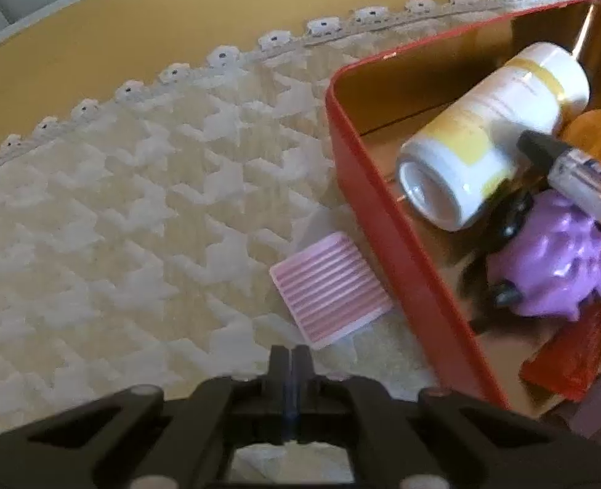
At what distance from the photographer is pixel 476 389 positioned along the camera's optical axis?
0.442ft

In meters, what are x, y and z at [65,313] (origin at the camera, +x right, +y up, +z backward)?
(-0.128, -0.037, -0.225)

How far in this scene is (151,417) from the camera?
78mm

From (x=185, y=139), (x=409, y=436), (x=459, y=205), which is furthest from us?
(x=185, y=139)

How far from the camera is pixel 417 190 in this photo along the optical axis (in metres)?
0.193

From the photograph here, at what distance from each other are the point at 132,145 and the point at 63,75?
0.399 feet

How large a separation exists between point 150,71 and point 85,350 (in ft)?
0.632

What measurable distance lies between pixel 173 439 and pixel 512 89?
0.185 meters

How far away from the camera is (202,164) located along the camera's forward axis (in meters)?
0.251

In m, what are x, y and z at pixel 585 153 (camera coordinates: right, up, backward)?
(0.109, 0.035, -0.148)

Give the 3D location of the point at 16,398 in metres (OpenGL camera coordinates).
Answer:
(-0.156, -0.085, -0.208)

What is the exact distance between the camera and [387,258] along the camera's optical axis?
19.1 cm

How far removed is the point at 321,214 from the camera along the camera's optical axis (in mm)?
226

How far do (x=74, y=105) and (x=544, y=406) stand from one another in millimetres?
343

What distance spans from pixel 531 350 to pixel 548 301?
0.041m

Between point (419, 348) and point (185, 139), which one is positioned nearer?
point (419, 348)

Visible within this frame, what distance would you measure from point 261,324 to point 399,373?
0.066 m

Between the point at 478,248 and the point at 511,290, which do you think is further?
the point at 478,248

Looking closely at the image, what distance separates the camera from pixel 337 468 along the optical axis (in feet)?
0.573

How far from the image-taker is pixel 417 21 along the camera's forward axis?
0.276m

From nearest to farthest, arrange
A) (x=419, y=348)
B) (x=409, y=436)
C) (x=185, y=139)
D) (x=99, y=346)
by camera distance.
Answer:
1. (x=409, y=436)
2. (x=419, y=348)
3. (x=99, y=346)
4. (x=185, y=139)

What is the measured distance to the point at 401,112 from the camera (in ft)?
0.736

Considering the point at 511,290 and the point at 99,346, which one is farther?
the point at 99,346
